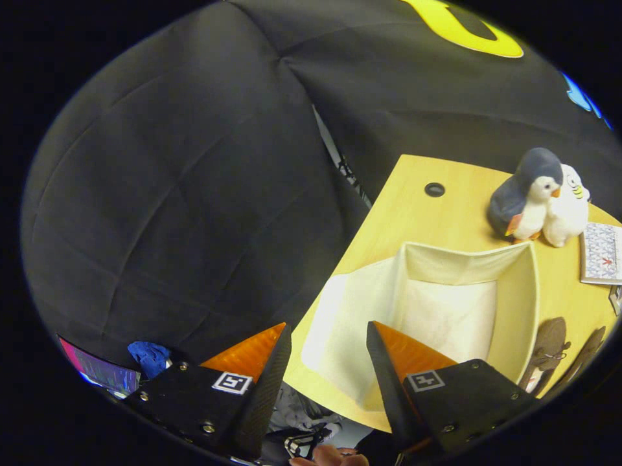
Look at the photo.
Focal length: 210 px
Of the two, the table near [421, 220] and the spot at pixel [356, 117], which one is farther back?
The spot at pixel [356, 117].

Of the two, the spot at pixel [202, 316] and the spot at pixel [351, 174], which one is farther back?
The spot at pixel [351, 174].

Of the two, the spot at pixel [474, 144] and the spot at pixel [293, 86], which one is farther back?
The spot at pixel [293, 86].

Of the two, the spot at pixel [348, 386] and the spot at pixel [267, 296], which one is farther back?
The spot at pixel [267, 296].

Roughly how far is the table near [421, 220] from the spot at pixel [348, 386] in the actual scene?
About 44.2 cm.

